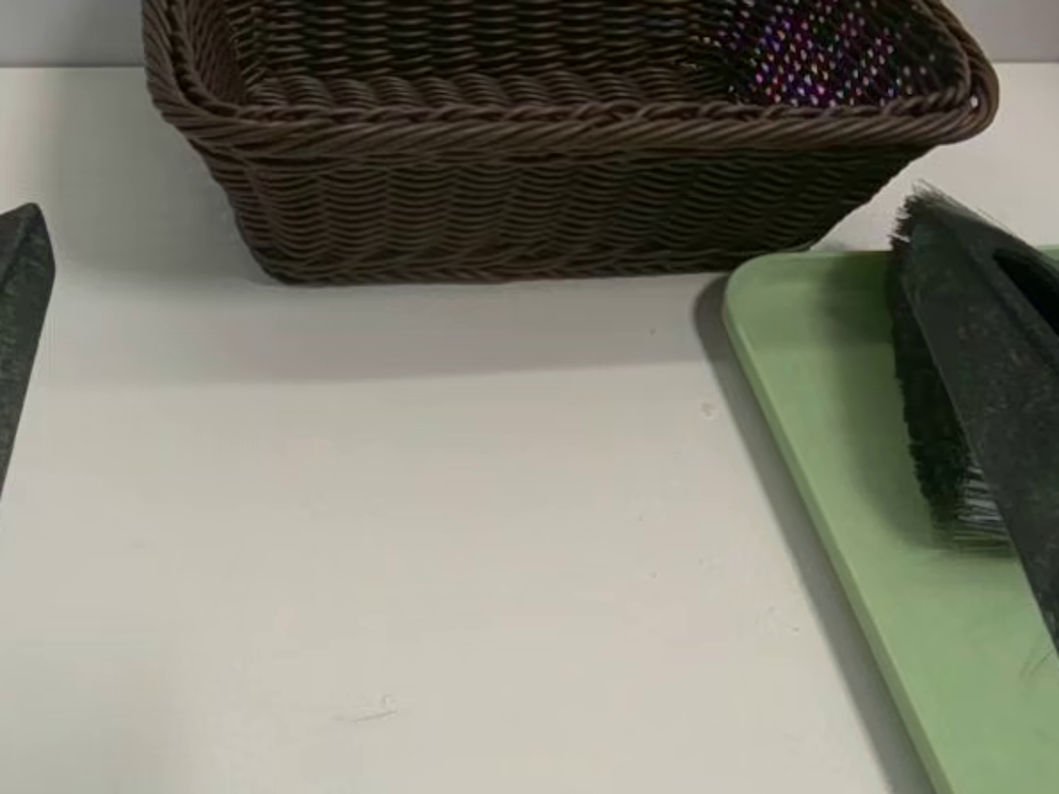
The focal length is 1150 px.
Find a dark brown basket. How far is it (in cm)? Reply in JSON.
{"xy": [533, 66], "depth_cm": 55.2}
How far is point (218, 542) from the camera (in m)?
0.36
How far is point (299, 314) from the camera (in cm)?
43.4
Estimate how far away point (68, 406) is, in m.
0.40
